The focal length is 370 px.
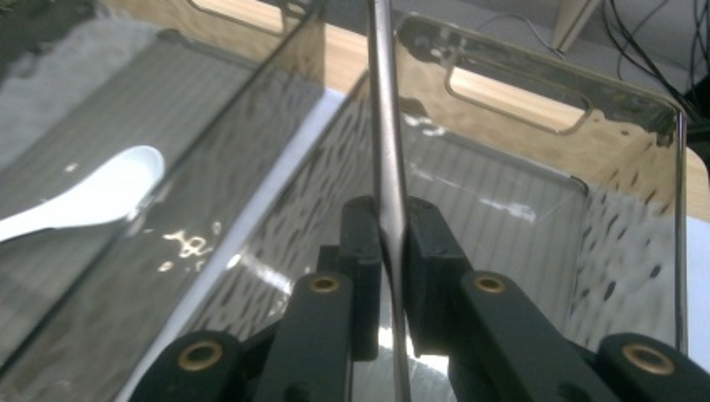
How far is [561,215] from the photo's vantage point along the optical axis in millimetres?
236

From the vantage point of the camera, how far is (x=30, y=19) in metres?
0.265

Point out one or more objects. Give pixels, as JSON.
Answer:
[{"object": "thin metal utensil", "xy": [382, 126]}]

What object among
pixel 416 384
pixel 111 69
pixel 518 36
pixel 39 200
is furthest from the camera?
pixel 518 36

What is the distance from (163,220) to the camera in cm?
15.1

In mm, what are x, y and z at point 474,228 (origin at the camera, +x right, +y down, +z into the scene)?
(75, 17, 227)

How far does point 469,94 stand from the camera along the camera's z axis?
239mm

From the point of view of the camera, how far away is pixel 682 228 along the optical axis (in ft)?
0.484

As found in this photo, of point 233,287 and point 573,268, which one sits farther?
point 573,268

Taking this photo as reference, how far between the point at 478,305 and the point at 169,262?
0.490 ft

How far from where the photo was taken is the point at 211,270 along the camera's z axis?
0.668ft

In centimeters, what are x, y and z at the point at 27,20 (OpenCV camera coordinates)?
(-23.7, -13.1, 26.3)

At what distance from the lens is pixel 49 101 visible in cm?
23.5

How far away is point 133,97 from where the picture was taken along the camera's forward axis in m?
0.260

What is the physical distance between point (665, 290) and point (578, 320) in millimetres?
58

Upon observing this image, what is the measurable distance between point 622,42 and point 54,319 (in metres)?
1.612

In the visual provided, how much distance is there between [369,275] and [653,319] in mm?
136

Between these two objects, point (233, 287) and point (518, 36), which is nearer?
point (233, 287)
